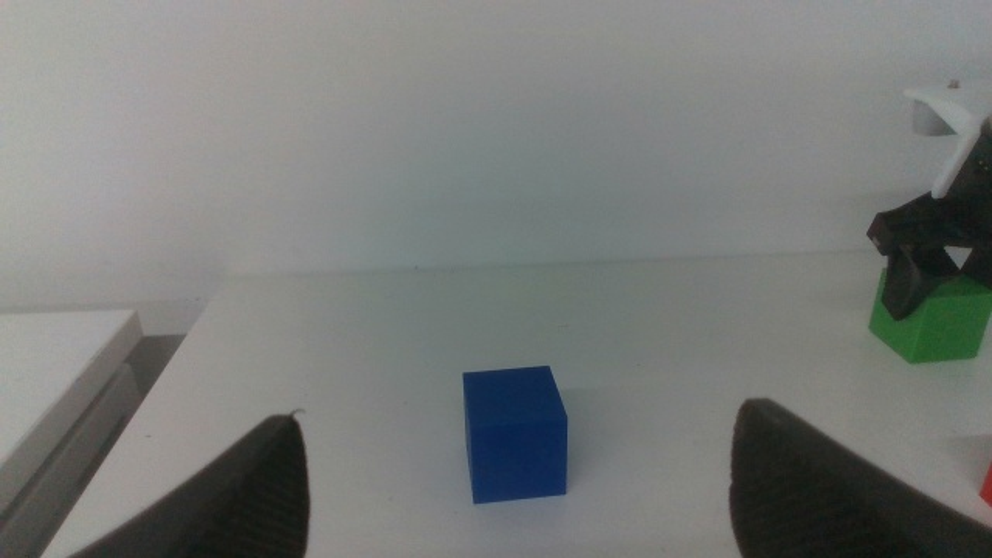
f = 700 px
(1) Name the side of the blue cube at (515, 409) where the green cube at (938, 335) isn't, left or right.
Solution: left
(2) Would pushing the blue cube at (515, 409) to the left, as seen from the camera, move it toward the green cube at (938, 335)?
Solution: no
